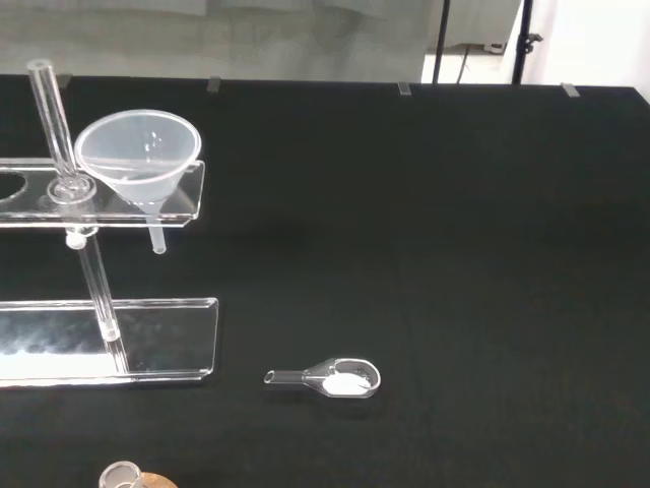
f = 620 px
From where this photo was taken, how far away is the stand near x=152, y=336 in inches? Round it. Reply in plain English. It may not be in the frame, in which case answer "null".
The camera is 24 inches from the stand near x=152, y=336.

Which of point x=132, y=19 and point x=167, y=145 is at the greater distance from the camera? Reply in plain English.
It would be point x=132, y=19.

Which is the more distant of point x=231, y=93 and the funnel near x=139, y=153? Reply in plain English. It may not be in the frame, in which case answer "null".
point x=231, y=93

